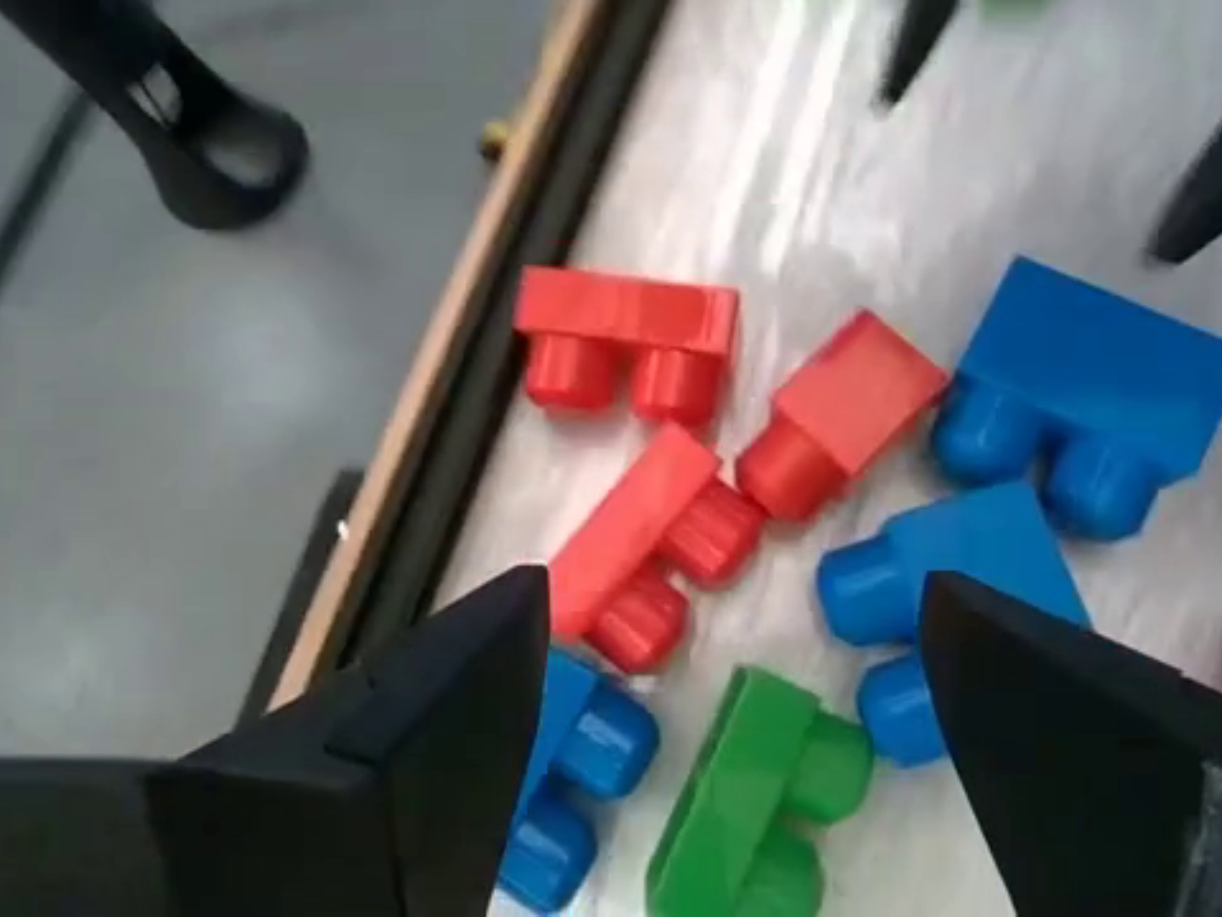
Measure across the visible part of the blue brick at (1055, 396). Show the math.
True size ≈ 6.3 cm
Endpoints: (964, 358), (1201, 458)
Size in pixels = √((1201 - 964)² + (458 - 358)²) = 257 px
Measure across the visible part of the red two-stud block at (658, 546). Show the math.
True size ≈ 5.7 cm
Endpoints: (584, 639), (717, 475)
Size in pixels = √((717 - 584)² + (639 - 475)²) = 211 px
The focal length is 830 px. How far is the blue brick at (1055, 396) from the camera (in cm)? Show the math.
Depth = focal length · true size / size in pixels = 830 · 6.3 / 257 = 20.3 cm
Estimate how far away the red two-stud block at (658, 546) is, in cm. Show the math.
Depth = focal length · true size / size in pixels = 830 · 5.7 / 211 = 22.4 cm
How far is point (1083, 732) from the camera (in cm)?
7.0
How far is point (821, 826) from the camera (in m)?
0.224
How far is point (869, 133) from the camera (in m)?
0.275
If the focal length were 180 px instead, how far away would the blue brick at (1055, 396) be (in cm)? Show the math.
Depth = focal length · true size / size in pixels = 180 · 6.3 / 257 = 4.4 cm
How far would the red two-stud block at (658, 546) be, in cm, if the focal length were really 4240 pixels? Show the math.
Depth = focal length · true size / size in pixels = 4240 · 5.7 / 211 = 114.5 cm
